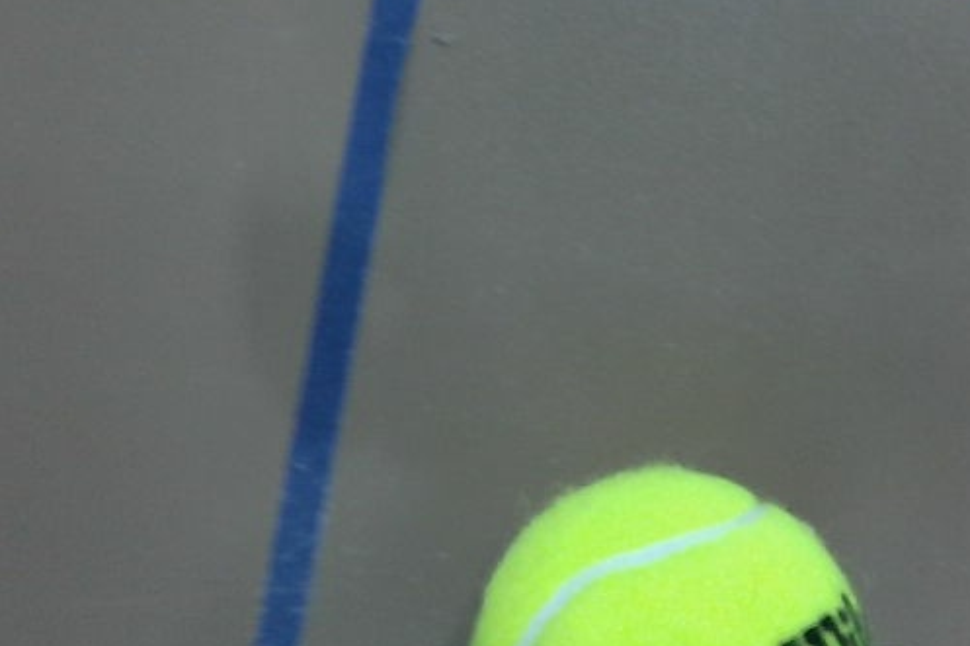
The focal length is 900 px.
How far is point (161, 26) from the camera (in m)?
0.210
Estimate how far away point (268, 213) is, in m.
0.210
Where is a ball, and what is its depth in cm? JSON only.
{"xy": [658, 568], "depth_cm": 12.9}
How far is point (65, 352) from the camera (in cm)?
21.1
